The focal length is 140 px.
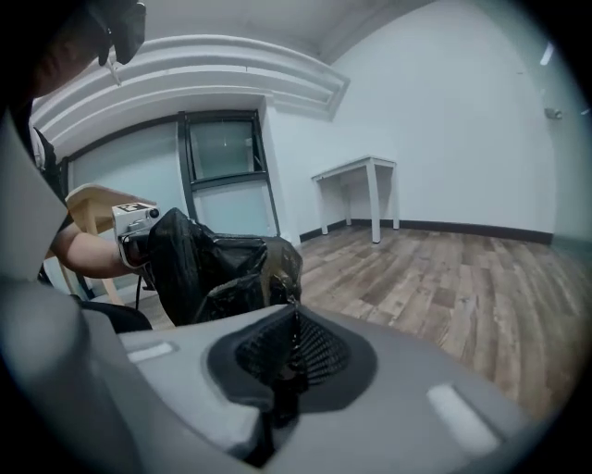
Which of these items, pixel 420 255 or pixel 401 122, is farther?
pixel 401 122

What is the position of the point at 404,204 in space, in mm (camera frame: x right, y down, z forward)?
(1210, -364, 1326)

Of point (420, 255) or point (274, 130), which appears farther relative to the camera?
point (274, 130)

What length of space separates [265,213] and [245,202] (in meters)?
0.286

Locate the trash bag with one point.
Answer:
(217,269)

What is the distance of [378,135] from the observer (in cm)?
128.4

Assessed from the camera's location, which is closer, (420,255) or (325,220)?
(420,255)

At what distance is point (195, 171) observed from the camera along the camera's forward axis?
134.4 centimetres

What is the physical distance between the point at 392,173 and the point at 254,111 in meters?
1.870

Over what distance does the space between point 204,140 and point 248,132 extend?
0.575 metres

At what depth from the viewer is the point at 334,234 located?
1737 millimetres

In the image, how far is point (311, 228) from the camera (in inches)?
70.23

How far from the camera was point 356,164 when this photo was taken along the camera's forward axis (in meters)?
1.105

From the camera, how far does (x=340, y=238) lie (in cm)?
154.6

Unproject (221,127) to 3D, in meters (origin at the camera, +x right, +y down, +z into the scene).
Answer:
(-0.955, -1.377, 1.365)

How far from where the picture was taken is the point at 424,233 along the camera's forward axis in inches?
43.80

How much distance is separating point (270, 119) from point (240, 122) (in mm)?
533

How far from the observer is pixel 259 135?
1519 millimetres
